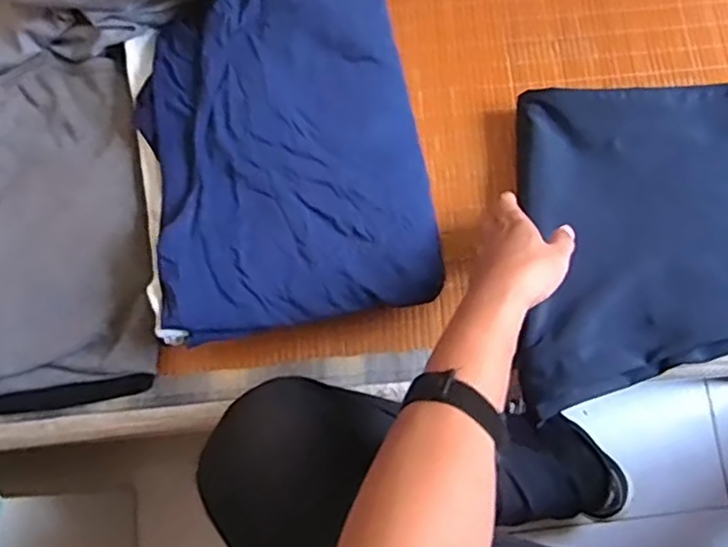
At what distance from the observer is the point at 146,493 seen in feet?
3.342

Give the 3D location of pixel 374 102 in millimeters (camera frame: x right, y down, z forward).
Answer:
(14, -169, 651)

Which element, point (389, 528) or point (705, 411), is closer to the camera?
point (389, 528)

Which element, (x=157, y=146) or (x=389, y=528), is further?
(x=157, y=146)

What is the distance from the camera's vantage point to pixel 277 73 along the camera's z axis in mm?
674

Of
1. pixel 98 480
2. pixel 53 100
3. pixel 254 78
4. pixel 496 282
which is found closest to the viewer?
pixel 496 282

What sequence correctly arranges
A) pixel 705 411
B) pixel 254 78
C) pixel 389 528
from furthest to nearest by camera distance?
pixel 705 411
pixel 254 78
pixel 389 528

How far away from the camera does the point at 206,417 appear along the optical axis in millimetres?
673

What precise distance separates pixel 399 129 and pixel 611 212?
0.744 ft

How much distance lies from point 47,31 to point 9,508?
1.579ft

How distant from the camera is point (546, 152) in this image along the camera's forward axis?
64.2 centimetres

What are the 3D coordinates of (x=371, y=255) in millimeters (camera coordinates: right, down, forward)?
(10, -17, 621)

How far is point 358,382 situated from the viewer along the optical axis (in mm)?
643

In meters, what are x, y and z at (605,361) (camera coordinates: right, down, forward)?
(0.224, 0.082, 0.578)

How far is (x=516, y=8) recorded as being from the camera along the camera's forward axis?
738 millimetres

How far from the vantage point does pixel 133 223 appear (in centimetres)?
68.3

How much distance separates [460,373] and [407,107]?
0.332m

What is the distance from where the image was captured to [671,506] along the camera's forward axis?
2.753ft

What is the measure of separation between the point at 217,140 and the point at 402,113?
0.585ft

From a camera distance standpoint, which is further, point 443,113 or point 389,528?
point 443,113

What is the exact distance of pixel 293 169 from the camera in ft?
2.130

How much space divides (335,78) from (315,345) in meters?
0.264

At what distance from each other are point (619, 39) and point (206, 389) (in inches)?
22.84
